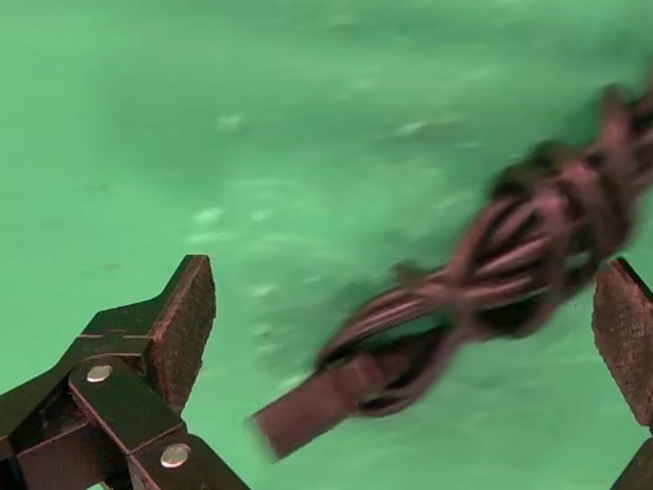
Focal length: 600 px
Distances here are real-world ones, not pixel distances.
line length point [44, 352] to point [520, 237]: 14.0 cm
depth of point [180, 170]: 16.1 cm
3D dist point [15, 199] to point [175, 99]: 5.3 cm
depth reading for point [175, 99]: 15.5 cm
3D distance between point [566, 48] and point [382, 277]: 7.7 cm
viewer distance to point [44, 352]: 18.1 cm
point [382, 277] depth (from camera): 16.9 cm
